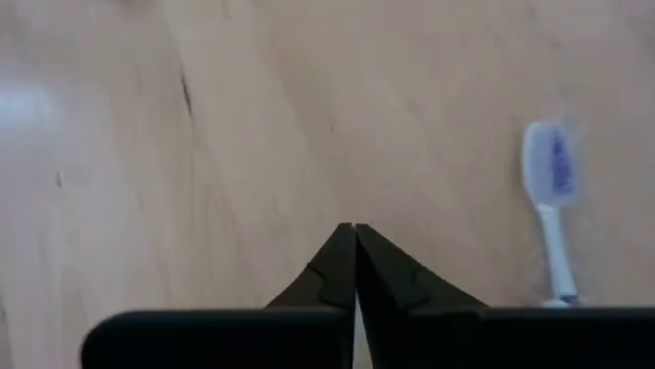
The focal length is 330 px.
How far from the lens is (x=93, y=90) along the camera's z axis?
18.8 centimetres

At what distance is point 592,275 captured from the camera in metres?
0.125

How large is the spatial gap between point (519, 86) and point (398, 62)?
53mm

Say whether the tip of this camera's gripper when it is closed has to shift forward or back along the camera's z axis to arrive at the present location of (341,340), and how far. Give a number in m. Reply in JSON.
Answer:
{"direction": "back", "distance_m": 0.076}

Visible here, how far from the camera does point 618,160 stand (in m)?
0.129

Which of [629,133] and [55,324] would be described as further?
[55,324]

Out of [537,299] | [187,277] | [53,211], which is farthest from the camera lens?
[53,211]

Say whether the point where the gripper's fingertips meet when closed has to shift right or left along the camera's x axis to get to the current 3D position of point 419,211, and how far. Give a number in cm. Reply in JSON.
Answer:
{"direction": "right", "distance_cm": 2.9}

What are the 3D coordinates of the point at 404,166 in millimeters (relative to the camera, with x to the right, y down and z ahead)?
(35, -7, 145)

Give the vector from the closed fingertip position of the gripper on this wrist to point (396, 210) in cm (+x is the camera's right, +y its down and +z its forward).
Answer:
(2.0, -0.6, 3.4)

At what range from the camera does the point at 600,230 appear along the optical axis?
0.415 feet

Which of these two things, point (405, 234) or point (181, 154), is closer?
point (405, 234)

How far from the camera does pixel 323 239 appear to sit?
14.7 centimetres

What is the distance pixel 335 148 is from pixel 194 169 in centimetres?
7.2

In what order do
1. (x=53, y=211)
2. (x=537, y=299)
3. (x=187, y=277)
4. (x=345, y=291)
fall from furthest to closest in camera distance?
1. (x=53, y=211)
2. (x=187, y=277)
3. (x=537, y=299)
4. (x=345, y=291)

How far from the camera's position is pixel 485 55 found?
146 millimetres

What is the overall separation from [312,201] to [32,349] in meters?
0.165

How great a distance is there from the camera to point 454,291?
6.3 centimetres

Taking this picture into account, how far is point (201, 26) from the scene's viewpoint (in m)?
0.180

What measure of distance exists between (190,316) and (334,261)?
0.045 m

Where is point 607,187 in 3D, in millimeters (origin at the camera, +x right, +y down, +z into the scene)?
(110, 2, 128)

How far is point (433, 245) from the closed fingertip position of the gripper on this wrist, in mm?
45

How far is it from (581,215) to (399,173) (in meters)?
0.072

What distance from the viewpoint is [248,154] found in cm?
16.2

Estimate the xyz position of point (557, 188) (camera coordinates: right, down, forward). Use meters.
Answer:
(0.093, 0.002, 0.132)

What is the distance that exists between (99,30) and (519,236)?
9.72 inches

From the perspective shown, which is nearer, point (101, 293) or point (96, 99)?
point (101, 293)
